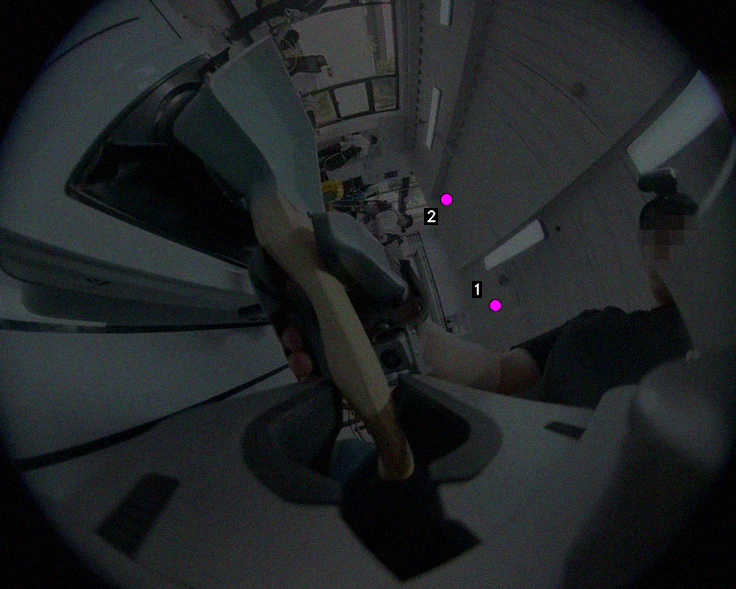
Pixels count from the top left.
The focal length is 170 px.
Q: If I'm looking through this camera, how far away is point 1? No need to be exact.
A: 2.8m.
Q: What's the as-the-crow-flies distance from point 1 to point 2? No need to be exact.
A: 2.5m.
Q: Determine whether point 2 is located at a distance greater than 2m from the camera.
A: Yes.
